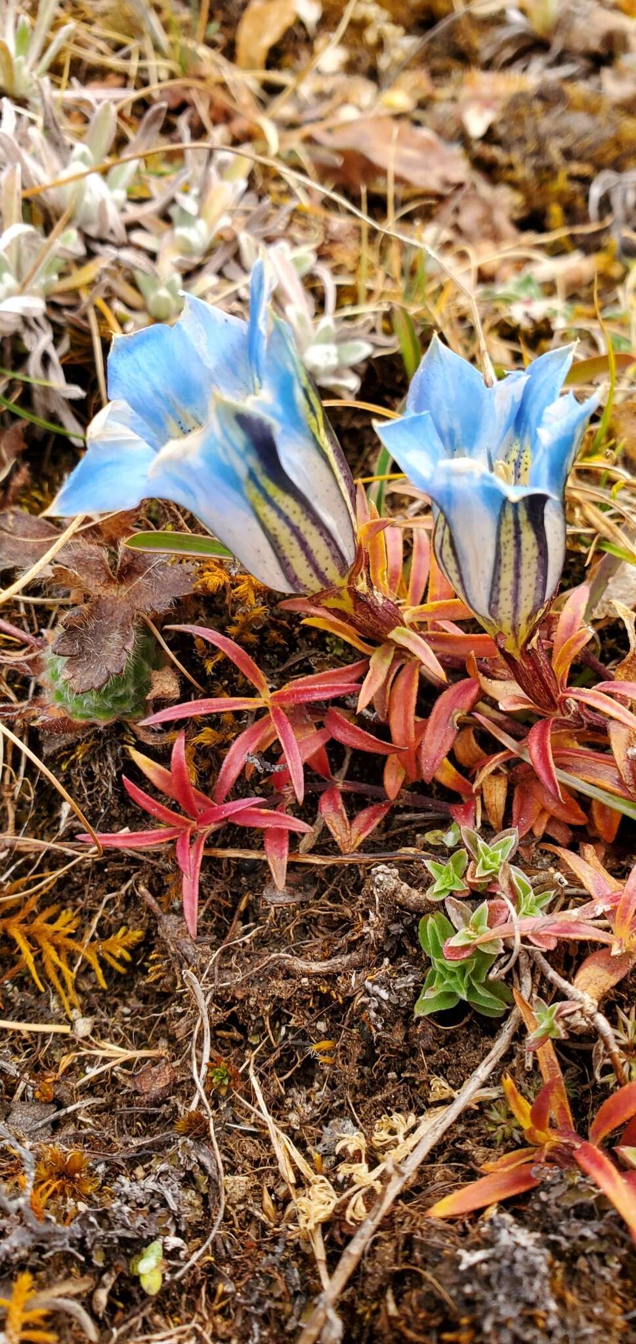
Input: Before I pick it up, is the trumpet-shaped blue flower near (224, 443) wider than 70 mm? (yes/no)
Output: No
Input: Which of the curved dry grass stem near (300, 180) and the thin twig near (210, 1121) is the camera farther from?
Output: The curved dry grass stem
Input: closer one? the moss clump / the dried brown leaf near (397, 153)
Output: The moss clump
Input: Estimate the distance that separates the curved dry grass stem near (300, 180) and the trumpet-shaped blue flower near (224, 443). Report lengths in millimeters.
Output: ~133 mm
